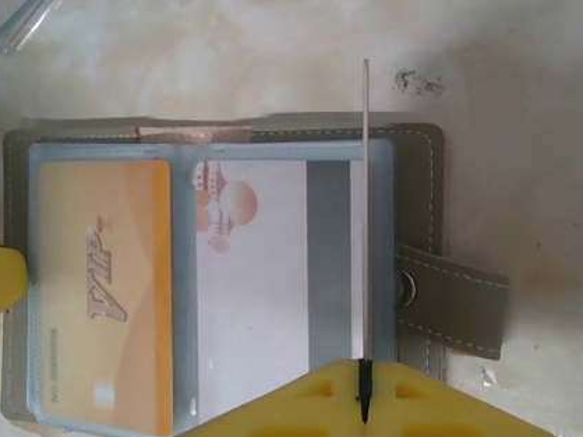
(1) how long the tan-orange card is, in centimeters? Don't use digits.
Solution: Eight centimetres.
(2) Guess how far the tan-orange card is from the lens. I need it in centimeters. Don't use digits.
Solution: Seventeen centimetres.
